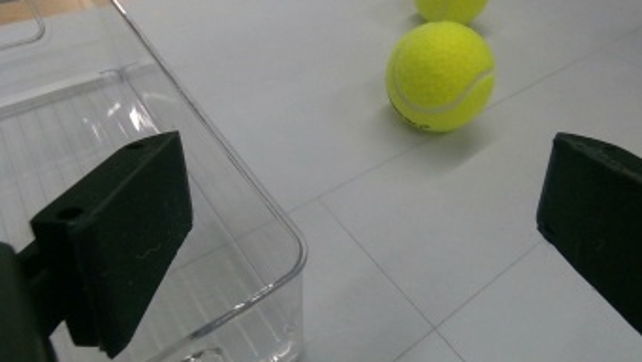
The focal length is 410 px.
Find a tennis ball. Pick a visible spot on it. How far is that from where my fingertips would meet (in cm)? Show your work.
Where the fingertips would meet: at (356, 170), depth ≈ 10.8 cm
Tennis ball: at (439, 70), depth ≈ 22.6 cm
Forward = object depth - fingertip depth = 22.6 - 10.8 = 11.8 cm
Right of the fingertips ≈ 5.1 cm
Down from the fingertips ≈ -6.1 cm
Straight-line distance = √(forward² + right² + down²) = √(11.8² + 5.1² + (-6.1)²) = 14.2 cm
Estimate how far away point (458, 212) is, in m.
0.227
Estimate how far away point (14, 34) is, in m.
0.328
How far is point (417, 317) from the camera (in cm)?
18.5
